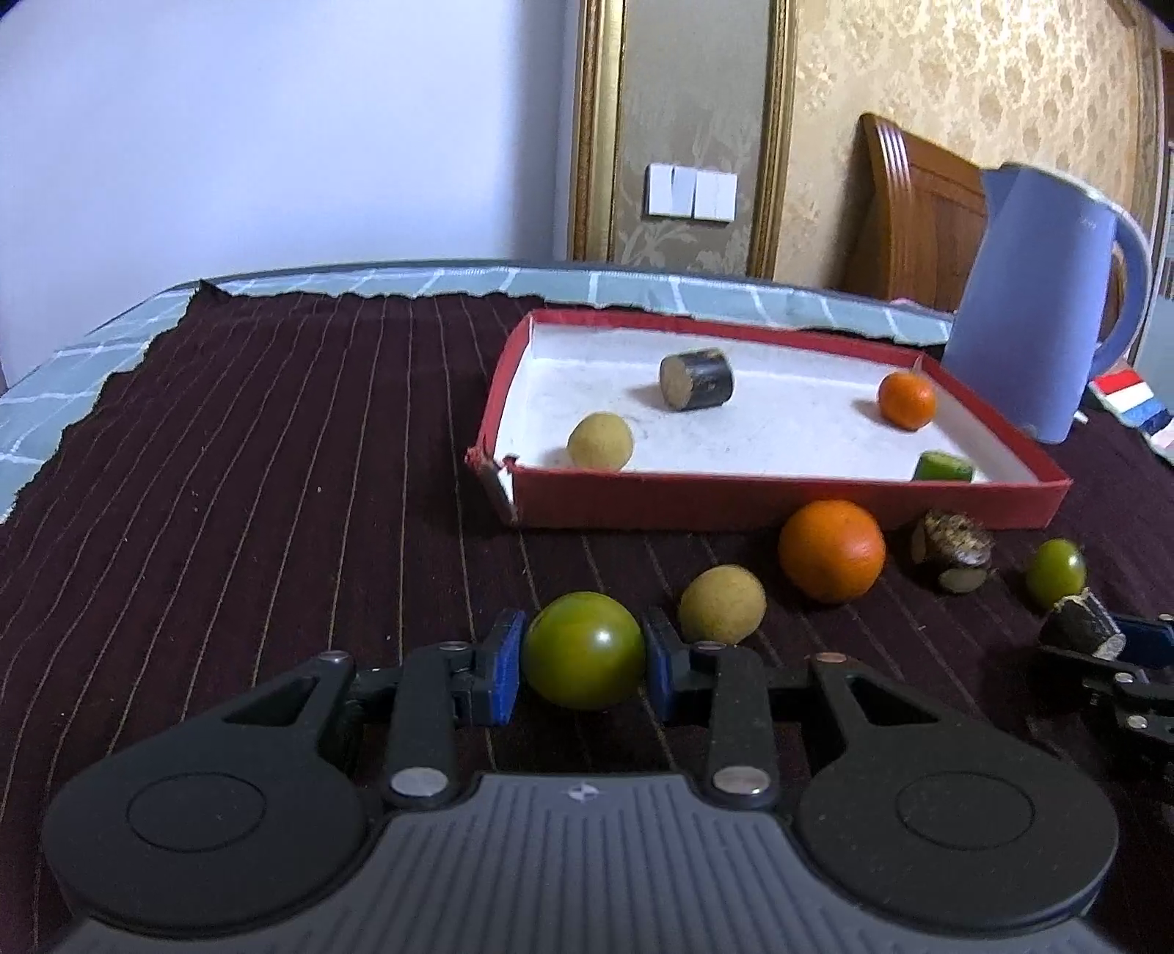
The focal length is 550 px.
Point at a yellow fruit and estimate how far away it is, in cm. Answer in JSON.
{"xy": [723, 604], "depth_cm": 17.0}
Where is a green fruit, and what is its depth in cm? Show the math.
Position in the image: (585, 643)
Endpoints: (582, 591), (582, 709)
Apparent span = 709 - 591 = 118 px
Physical span ≈ 3.0 cm
Distance from the camera = focal length × physical span / apparent span = 550 × 3.0 / 118 = 14.0 cm
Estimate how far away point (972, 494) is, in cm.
21.7
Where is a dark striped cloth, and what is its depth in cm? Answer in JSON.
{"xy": [258, 498], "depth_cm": 23.0}
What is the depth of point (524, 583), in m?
0.20
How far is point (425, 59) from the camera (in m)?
0.68
